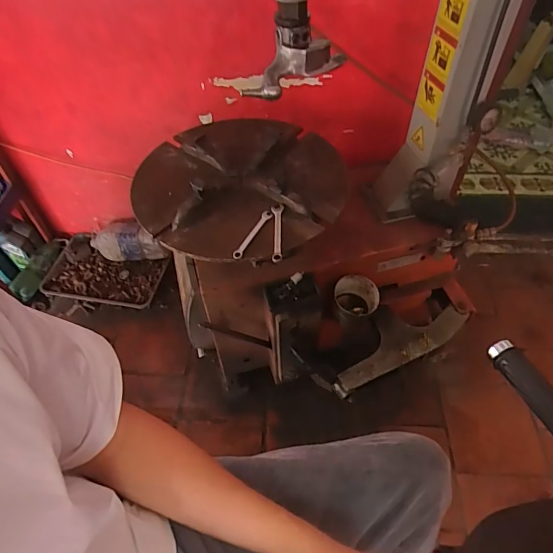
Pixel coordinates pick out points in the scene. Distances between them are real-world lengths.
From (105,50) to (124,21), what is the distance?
0.10 m

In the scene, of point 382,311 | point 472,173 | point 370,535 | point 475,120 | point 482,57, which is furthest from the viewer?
point 472,173

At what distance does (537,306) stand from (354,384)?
38.14 inches

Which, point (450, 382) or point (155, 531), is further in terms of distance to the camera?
point (450, 382)

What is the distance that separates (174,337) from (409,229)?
0.97m

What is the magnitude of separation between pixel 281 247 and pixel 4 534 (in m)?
0.72

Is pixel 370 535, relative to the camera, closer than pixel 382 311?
Yes

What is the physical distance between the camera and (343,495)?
50.3cm

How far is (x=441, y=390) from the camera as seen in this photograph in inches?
56.21

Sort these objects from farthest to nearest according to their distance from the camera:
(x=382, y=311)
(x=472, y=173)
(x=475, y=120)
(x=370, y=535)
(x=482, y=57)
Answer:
(x=472, y=173) → (x=382, y=311) → (x=475, y=120) → (x=482, y=57) → (x=370, y=535)

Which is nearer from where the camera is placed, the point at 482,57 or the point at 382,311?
the point at 482,57

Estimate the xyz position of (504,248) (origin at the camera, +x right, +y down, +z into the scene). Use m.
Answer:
(1.017, -0.124, 1.849)

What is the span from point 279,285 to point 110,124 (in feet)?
2.82

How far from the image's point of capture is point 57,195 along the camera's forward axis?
165.8cm

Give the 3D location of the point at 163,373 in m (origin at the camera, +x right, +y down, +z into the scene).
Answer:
(-0.428, 0.370, 1.575)

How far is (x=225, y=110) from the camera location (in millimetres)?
1402

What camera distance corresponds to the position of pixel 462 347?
4.884 ft

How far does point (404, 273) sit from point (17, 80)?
1389mm

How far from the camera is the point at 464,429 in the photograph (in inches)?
53.36

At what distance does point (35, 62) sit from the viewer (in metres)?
1.31

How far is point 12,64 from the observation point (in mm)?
1323

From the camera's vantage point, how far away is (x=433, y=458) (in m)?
0.56

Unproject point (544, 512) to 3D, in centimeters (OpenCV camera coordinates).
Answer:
(42.3, 37.2, 65.4)
